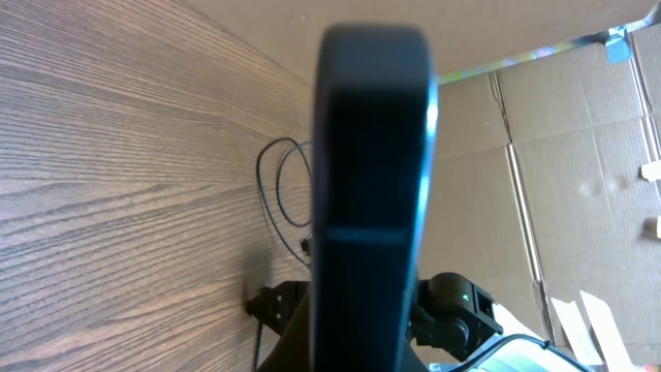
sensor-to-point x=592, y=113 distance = 85cm
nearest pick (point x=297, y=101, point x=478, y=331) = point x=478, y=331
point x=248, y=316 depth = 45cm
